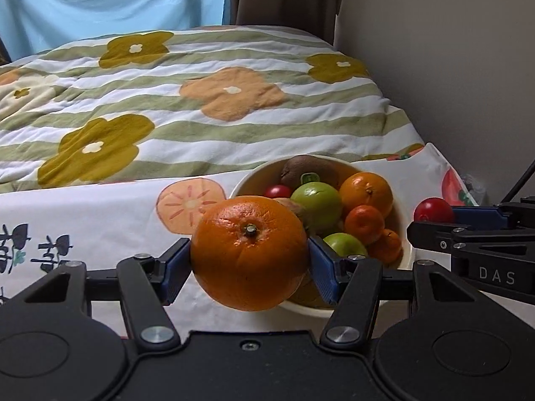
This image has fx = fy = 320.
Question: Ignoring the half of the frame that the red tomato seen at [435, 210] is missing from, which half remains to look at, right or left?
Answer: Right

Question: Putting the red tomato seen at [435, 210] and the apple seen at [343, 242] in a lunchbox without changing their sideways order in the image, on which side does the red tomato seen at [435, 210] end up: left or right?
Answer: Right

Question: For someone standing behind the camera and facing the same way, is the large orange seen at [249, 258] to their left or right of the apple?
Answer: Left

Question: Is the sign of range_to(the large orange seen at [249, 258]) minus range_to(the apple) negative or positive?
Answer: Negative

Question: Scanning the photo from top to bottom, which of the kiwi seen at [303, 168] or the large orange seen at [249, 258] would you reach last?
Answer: The large orange

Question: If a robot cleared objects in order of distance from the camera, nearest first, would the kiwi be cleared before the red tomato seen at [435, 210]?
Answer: No

